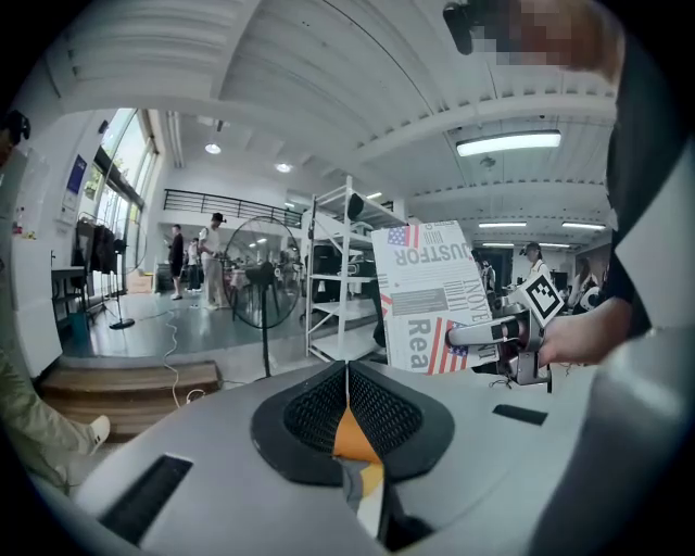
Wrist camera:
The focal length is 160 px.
I'm trying to figure out if the point at (387, 168) or the point at (368, 355) is closer to the camera. Which?

point at (368, 355)

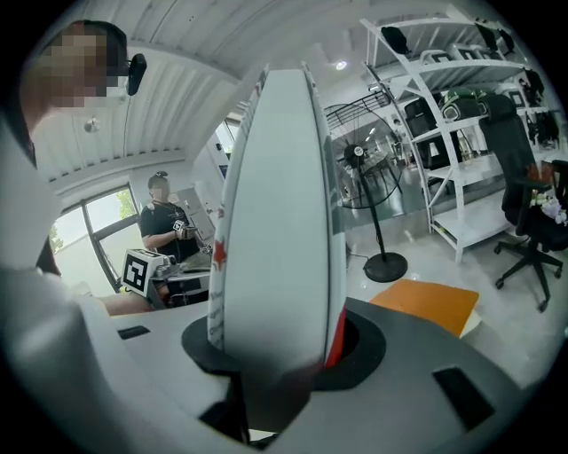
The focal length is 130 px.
I'm trying to figure out if the point at (397, 245) or the point at (202, 137) is closer to the camera. Which?

point at (397, 245)

